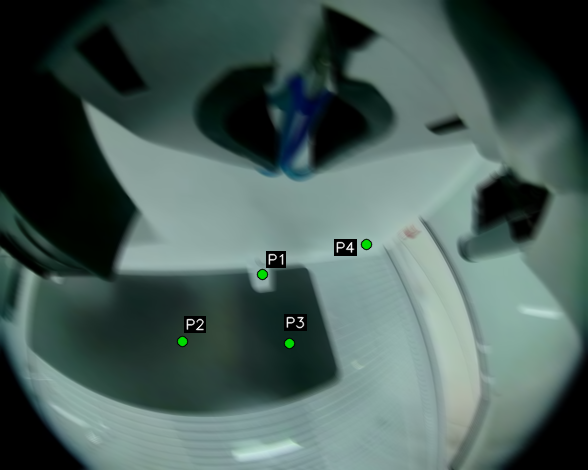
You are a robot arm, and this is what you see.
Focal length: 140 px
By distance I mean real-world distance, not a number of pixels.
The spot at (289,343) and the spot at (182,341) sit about 17.5 cm from each other.
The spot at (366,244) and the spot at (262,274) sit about 27.0 cm from each other.
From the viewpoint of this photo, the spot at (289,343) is 20.1 cm away.
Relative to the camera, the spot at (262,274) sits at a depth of 25.2 cm.
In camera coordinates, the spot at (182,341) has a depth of 14.9 cm.
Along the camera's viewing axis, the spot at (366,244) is 34.2 cm out.
